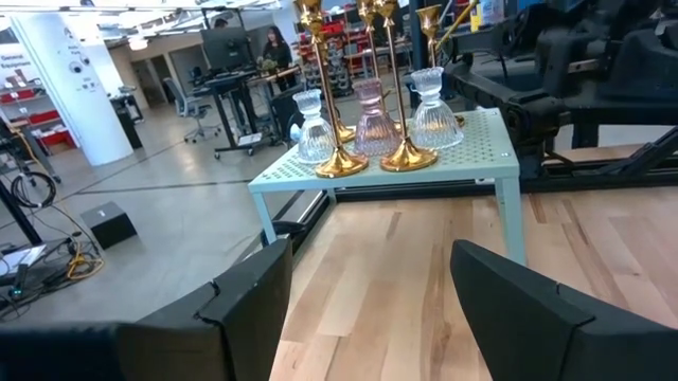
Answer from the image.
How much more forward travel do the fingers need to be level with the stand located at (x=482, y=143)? 0.307 meters
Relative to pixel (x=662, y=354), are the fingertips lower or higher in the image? Higher
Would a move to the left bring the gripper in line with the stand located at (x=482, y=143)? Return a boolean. False
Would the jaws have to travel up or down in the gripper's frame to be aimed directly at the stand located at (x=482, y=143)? Down
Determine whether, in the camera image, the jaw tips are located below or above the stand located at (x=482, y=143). Below
